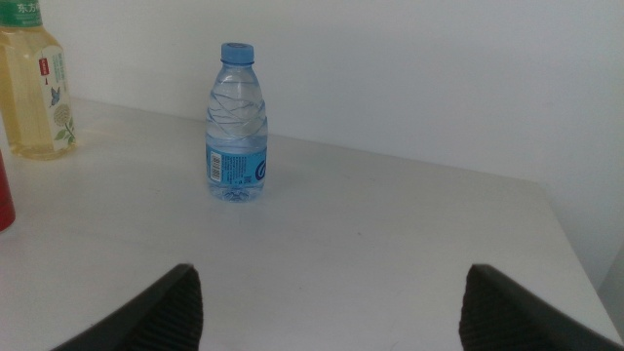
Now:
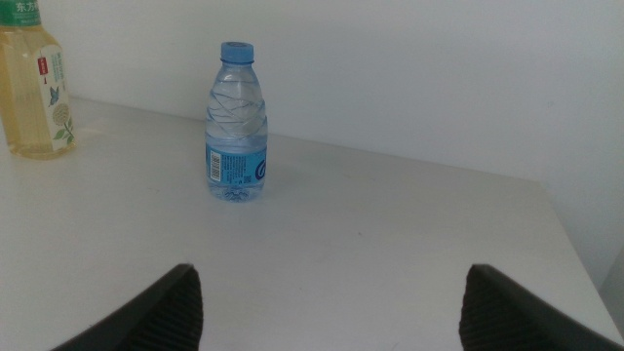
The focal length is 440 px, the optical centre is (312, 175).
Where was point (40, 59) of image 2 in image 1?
[41, 60]
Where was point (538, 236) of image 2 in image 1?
[537, 236]
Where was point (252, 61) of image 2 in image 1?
[252, 62]
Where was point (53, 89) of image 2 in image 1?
[54, 89]
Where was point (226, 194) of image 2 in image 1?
[226, 194]
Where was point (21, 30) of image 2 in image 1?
[23, 31]
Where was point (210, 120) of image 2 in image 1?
[210, 121]
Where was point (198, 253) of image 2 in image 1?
[198, 253]
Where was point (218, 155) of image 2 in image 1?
[219, 155]
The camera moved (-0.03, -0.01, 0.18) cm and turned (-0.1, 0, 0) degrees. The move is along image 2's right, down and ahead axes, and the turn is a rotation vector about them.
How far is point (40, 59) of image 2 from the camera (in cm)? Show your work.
Match in image 1: (41, 60)
Lens distortion: small
Corrected for the turn = (41, 60) rotated by (0.1, 0, 0) degrees = (41, 59)
Shift in x = 41 − 40 = 1 px, too small to triangulate
Depth ≈ 46.8 cm
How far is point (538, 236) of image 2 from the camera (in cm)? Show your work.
Match in image 1: (537, 236)
Lens distortion: small
Corrected for the turn = (537, 236) rotated by (0.1, 0, 0) degrees = (537, 235)
Shift in x = 537 − 538 = -1 px, too small to triangulate
Depth ≈ 49.3 cm
